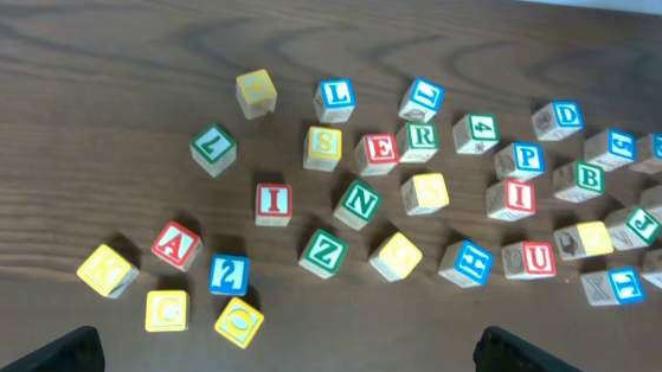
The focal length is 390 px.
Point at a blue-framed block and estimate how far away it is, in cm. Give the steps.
Location: (229, 270)
Opposite edges: (209, 273), (248, 277)
Apparent size = √((248 − 209)² + (277 − 273)²) = 39 px
Real size ≈ 3.1 cm
Depth = focal length × real size / apparent size = 390 × 3.1 / 39 = 31.0 cm
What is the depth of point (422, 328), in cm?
34.7
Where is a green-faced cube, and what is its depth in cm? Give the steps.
Location: (321, 260)
Opposite edges: (306, 245), (341, 264)
Apparent size = √((341 − 306)² + (264 − 245)²) = 40 px
Real size ≈ 3.3 cm
Depth = focal length × real size / apparent size = 390 × 3.3 / 40 = 32.2 cm
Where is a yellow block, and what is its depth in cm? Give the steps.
Location: (239, 321)
Opposite edges: (228, 338), (250, 305)
Apparent size = √((250 − 228)² + (338 − 305)²) = 40 px
Real size ≈ 2.9 cm
Depth = focal length × real size / apparent size = 390 × 2.9 / 40 = 28.3 cm
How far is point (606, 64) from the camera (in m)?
0.465
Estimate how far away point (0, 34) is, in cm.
37.4
